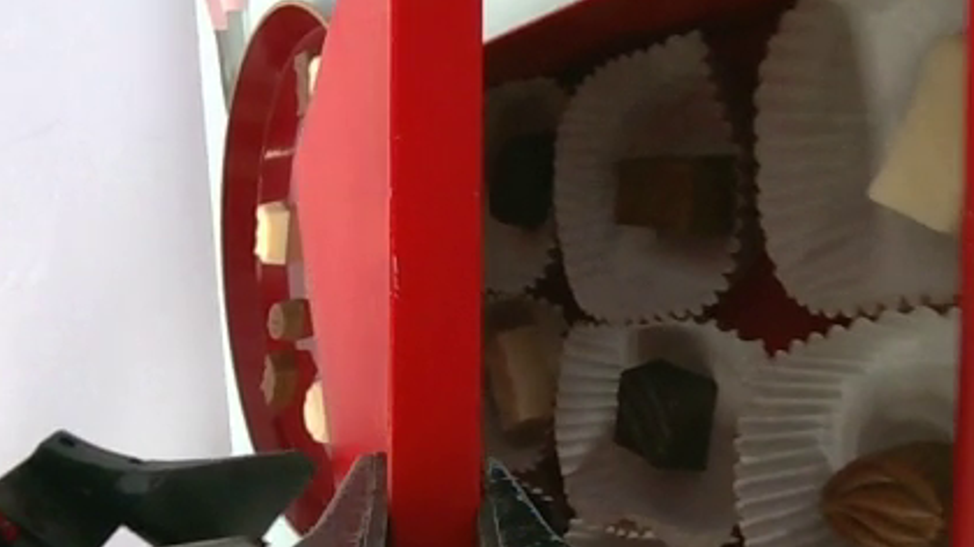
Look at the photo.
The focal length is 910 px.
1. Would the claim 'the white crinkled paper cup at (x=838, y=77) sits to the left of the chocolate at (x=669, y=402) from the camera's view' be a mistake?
yes
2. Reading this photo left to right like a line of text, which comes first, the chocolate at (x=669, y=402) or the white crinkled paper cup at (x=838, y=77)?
the chocolate
